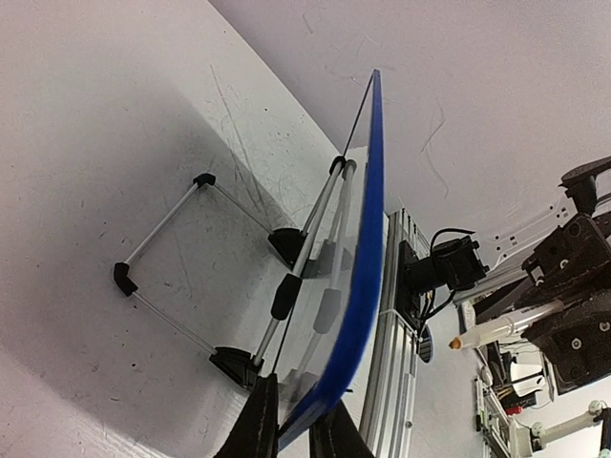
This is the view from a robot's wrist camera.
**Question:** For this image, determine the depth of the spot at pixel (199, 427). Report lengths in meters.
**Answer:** Estimated at 0.204 meters.

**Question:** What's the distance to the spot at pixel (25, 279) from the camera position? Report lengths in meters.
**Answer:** The depth is 0.160 meters.

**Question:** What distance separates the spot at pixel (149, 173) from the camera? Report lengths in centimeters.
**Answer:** About 27.9 centimeters.

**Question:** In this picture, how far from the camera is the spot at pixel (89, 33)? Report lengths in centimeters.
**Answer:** It's about 27.9 centimeters away.

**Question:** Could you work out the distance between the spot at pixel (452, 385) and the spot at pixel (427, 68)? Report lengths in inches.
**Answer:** 25.3 inches or so.

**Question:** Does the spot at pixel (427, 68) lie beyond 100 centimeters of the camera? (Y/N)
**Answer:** N

